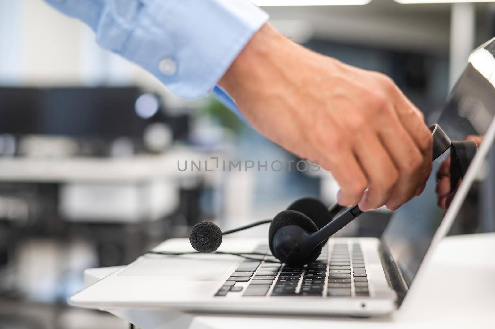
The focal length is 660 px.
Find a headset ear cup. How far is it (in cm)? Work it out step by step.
Position in the image: (297, 221)
Opposite edges: (274, 216), (321, 247)
Span in the image = sqrt((321 - 274)^2 + (247 - 216)^2) = 56 px
True span ≈ 4.6 cm
Depth = focal length * true span / span in the image = 660 * 4.6 / 56 = 54.2 cm
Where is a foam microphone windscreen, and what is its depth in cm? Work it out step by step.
Position in the image: (205, 237)
Opposite edges: (189, 235), (221, 238)
Span in the image = sqrt((221 - 189)^2 + (238 - 235)^2) = 32 px
True span ≈ 2.6 cm
Depth = focal length * true span / span in the image = 660 * 2.6 / 32 = 53.6 cm
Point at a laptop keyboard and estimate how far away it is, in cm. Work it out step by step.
Position in the image: (302, 278)
Opposite edges: (219, 289), (365, 269)
Span in the image = sqrt((365 - 219)^2 + (289 - 269)^2) = 147 px
True span ≈ 11.1 cm
Depth = focal length * true span / span in the image = 660 * 11.1 / 147 = 49.8 cm
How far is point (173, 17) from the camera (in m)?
0.477
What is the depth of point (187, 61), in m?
0.484
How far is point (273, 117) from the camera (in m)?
0.472
